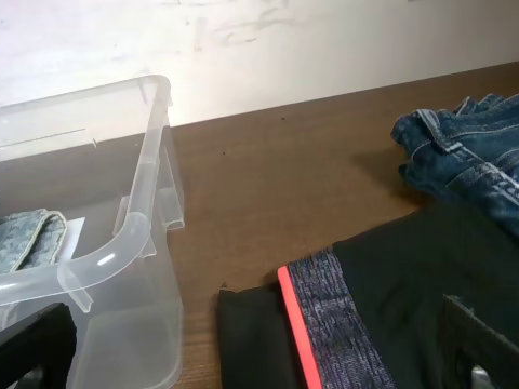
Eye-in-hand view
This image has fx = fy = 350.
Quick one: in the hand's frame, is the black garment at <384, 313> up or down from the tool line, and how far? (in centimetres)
8.7 down
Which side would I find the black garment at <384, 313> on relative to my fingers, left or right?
right
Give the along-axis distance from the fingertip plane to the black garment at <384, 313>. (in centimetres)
9.5
